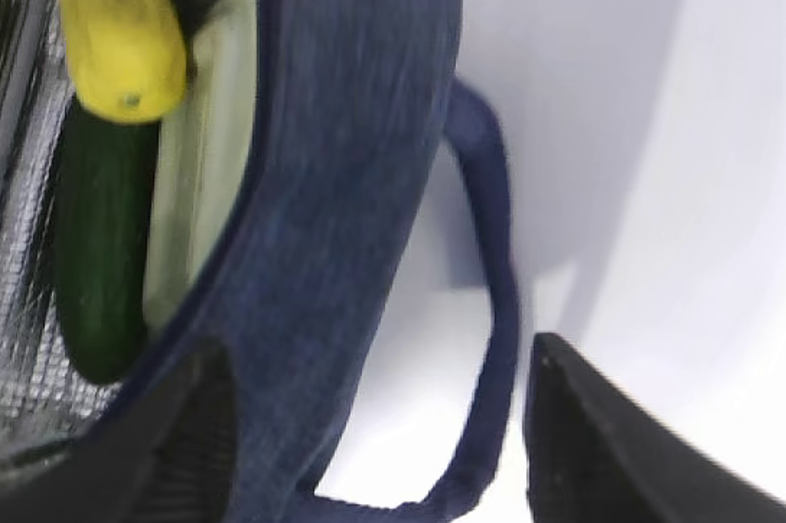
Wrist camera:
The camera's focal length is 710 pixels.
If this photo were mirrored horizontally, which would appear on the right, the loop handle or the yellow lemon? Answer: The yellow lemon.
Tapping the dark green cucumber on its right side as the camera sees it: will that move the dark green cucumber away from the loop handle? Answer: Yes.
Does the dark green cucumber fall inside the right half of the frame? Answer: No.
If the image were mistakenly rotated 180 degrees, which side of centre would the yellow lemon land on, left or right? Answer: Right.
